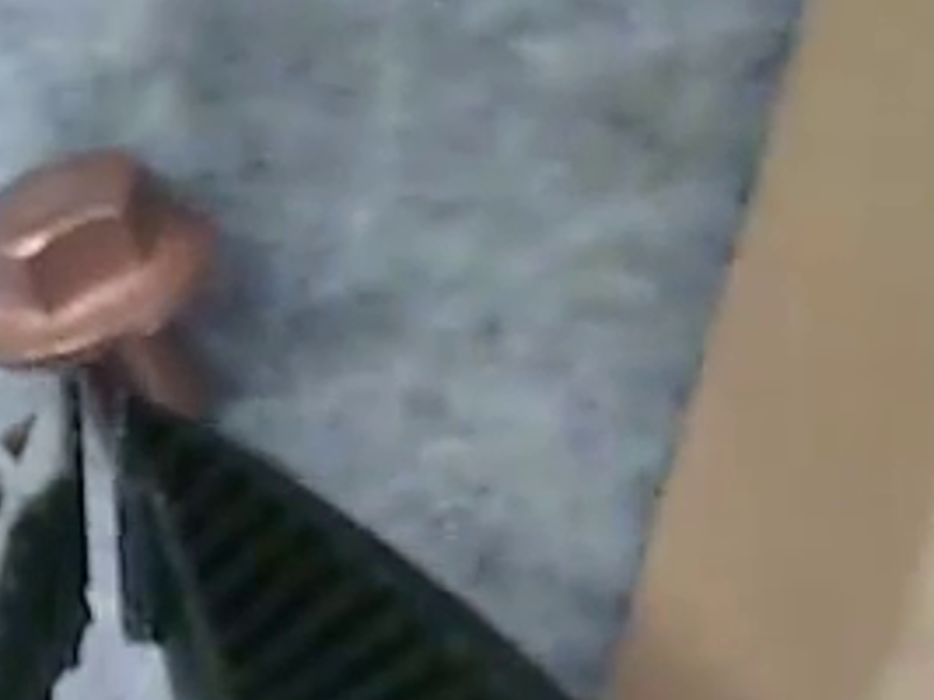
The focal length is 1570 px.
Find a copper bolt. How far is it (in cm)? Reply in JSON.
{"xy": [89, 264], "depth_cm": 11.0}
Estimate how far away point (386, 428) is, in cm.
13.5
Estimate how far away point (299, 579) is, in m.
0.104
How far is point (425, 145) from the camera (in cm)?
12.7
